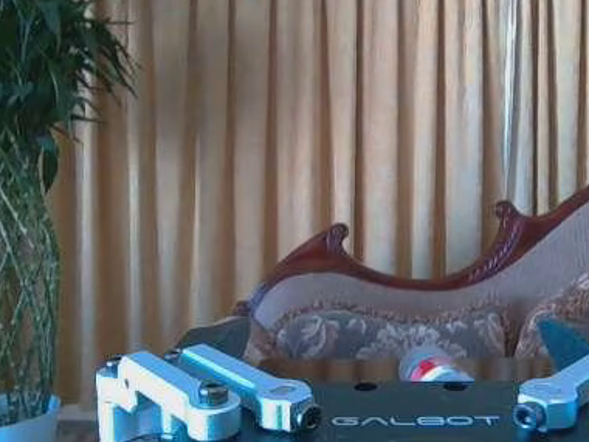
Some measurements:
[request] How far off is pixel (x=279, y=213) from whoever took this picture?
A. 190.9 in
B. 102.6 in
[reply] B. 102.6 in
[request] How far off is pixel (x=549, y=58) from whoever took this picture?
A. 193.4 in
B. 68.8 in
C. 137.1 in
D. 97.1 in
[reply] D. 97.1 in
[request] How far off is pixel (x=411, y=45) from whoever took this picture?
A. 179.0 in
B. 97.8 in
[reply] B. 97.8 in
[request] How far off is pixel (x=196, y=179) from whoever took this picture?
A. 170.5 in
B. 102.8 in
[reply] B. 102.8 in
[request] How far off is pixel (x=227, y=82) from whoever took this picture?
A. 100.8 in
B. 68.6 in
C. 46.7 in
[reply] A. 100.8 in
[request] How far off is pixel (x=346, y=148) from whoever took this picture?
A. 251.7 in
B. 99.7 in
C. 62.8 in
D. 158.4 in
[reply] B. 99.7 in
